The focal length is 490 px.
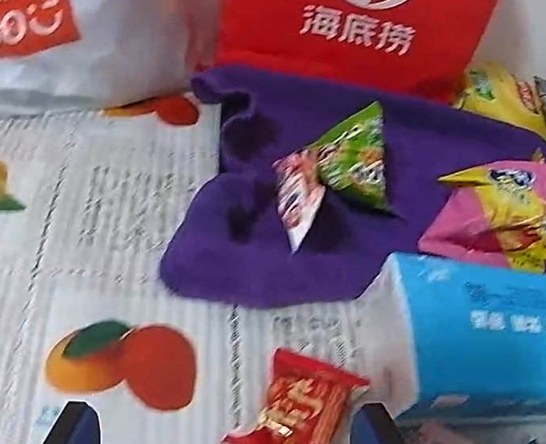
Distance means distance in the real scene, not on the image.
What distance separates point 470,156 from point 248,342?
11.80 inches

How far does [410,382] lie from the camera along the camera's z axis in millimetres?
218

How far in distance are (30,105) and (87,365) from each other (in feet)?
0.79

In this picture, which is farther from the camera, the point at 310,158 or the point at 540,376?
the point at 310,158

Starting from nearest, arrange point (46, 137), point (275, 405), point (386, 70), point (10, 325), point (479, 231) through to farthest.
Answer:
point (275, 405), point (10, 325), point (479, 231), point (46, 137), point (386, 70)

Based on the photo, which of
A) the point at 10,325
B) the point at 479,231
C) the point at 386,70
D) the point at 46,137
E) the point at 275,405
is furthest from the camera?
the point at 386,70

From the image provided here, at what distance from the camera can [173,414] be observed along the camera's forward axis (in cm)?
23.4

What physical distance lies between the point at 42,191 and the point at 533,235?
1.158 feet

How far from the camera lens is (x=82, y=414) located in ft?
0.32

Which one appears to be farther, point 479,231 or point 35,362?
point 479,231

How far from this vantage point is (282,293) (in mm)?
283

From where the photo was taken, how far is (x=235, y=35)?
39.5 cm

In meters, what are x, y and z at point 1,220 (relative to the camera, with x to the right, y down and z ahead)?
(-0.181, -0.005, 0.295)

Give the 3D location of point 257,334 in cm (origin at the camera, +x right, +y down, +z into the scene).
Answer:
(-0.9, 6.4, 27.7)

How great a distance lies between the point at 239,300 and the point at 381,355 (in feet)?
0.29

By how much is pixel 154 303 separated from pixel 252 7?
251 millimetres

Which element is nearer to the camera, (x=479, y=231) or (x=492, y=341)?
(x=492, y=341)

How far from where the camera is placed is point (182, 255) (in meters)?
0.28

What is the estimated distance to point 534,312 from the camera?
0.25 metres

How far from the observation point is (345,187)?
1.052 ft

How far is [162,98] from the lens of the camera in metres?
0.42

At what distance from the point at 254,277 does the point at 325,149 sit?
12.6 centimetres

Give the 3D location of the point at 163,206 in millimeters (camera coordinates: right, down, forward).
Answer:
(-74, -11, 332)
